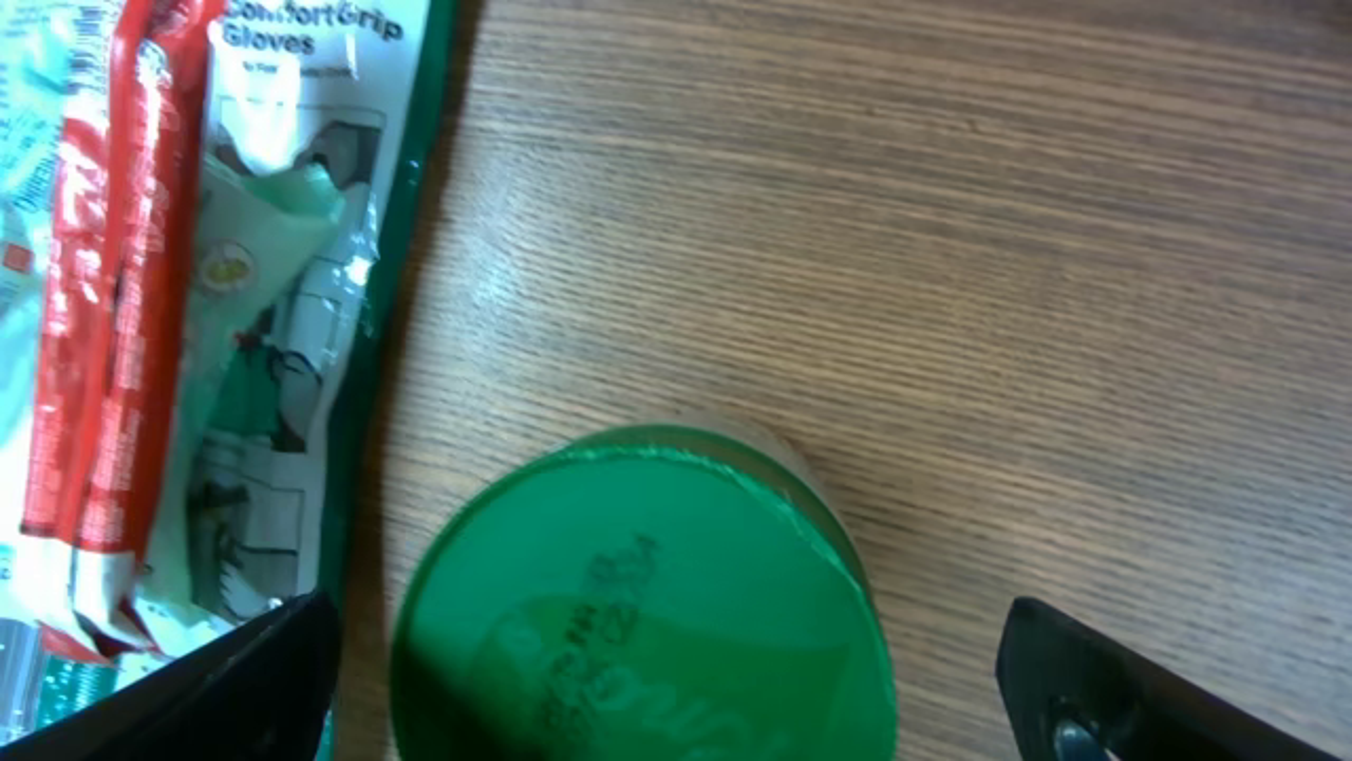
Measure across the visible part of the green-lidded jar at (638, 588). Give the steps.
Real size ≈ 5.6 cm
Endpoints: (410, 588), (867, 588)
Size in the image = 867 - 410 = 457 px
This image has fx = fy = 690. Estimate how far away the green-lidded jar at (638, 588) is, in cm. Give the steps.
Depth = focal length × real size / size in the image = 690 × 5.6 / 457 = 8.5 cm
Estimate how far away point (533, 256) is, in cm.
17.5
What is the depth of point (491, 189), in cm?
17.7
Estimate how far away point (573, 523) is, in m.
0.083
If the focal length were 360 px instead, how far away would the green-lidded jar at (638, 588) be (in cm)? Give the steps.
Depth = focal length × real size / size in the image = 360 × 5.6 / 457 = 4.4 cm
